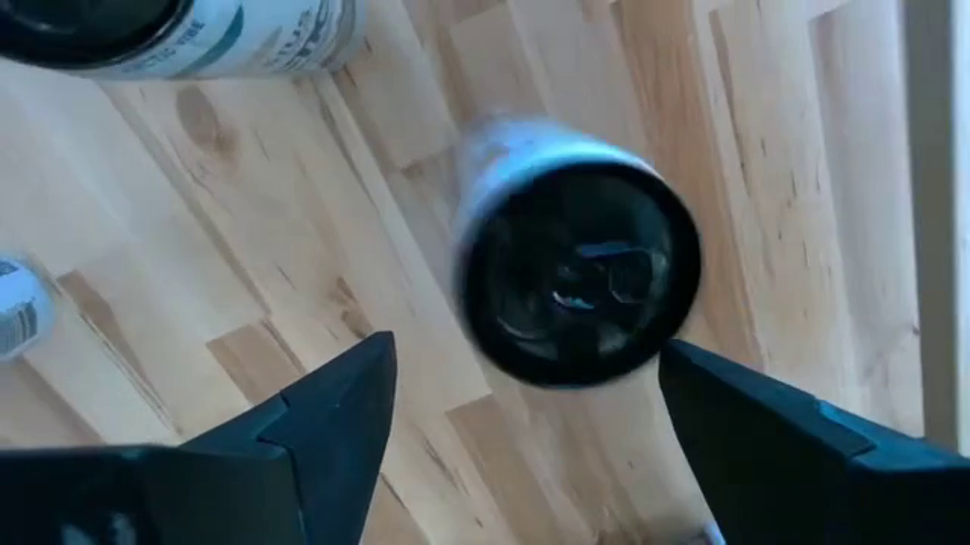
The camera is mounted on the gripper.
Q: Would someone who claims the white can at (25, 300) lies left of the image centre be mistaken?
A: no
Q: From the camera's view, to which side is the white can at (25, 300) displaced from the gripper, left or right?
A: left
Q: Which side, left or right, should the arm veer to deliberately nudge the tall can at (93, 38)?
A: left
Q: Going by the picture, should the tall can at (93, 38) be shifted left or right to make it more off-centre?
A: left
